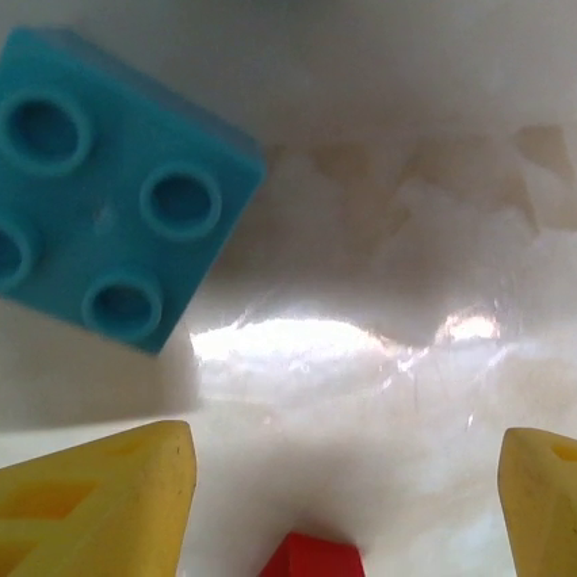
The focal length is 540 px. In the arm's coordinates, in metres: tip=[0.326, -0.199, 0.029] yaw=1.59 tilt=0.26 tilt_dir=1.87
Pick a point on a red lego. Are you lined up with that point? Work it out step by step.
Red lego: pixel (304, 556)
Spot straight below the gripper: (330, 397)
Error right in the image ≈ -0.007 m
Error up in the image ≈ -0.039 m
Image right, in the arm's axes = (cos(yaw), sin(yaw)) = (cos(1.59), sin(1.59)) = (-0.019, 1.000)
Image up, in the arm's axes = (-sin(yaw), cos(yaw)) = (-1.000, -0.019)
Move = error right × image right + error up × image up = -0.007 × (-0.019, 1.000) + (-0.039) × (-1.000, -0.019) = (0.039, -0.006) m
New position = tip + move = (0.326, -0.199) + (0.039, -0.006) = (0.365, -0.205) m
Distance to move = √(0.039² + (-0.006)²) = 0.039 m
Lined up (within 0.02 m)? 0.039 ≥ 0.02, so no
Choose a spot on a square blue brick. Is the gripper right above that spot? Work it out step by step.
Square blue brick: pixel (96, 194)
Spot straight below the gripper: (330, 397)
Error right in the image ≈ -0.032 m
Error up in the image ≈ 0.050 m
Image right, in the arm's axes = (cos(yaw), sin(yaw)) = (cos(1.59), sin(1.59)) = (-0.019, 1.000)
Image up, in the arm's axes = (-sin(yaw), cos(yaw)) = (-1.000, -0.019)
Move = error right × image right + error up × image up = -0.032 × (-0.019, 1.000) + 0.050 × (-1.000, -0.019) = (-0.049, -0.033) m
New position = tip + move = (0.326, -0.199) + (-0.049, -0.033) = (0.277, -0.232) m
Distance to move = √((-0.049)² + (-0.033)²) = 0.059 m
Lined up (within 0.02 m)? 0.059 ≥ 0.02, so no
